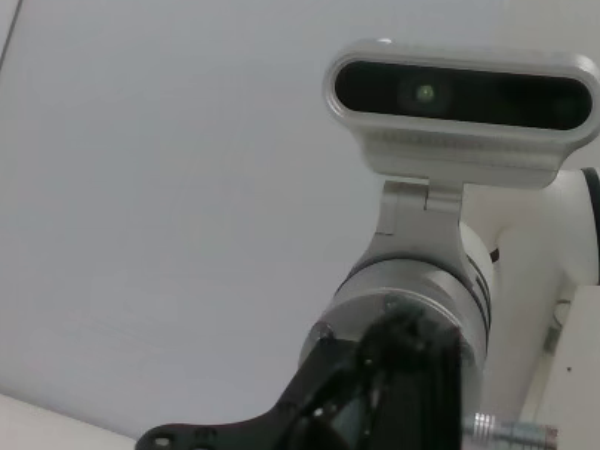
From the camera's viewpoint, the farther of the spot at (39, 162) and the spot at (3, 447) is the spot at (39, 162).
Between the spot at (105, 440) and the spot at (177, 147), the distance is 244 mm.
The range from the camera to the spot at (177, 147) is 757 mm.
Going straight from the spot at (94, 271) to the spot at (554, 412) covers 1241 mm.
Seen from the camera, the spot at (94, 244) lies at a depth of 769 mm.
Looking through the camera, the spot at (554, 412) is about 1761 mm away.
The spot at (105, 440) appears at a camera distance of 744 mm.
